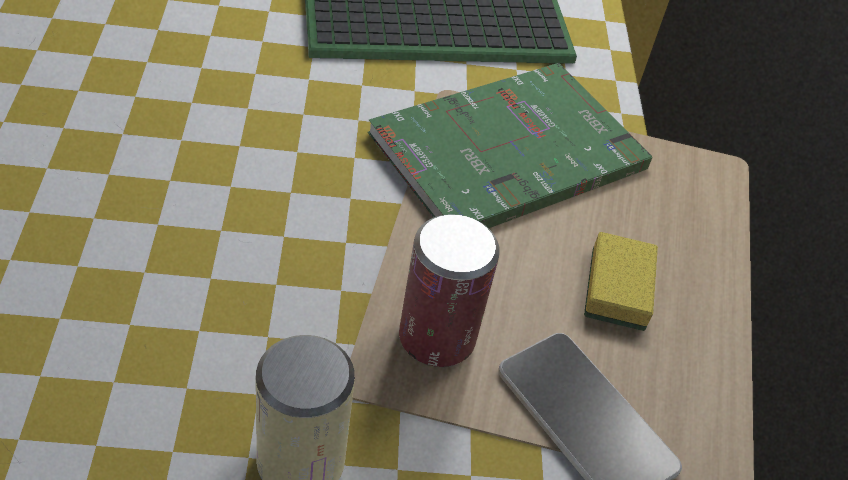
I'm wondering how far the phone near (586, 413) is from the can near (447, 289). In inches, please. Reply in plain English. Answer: Straight line: 6.4 inches.
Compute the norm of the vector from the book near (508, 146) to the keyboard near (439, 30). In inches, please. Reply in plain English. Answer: It's about 7.8 inches.
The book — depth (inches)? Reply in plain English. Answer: The book sits about 38.9 inches away.
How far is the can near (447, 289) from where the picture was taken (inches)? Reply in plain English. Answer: It's about 29.1 inches away.
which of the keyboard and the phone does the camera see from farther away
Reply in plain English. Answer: The keyboard sits farther back.
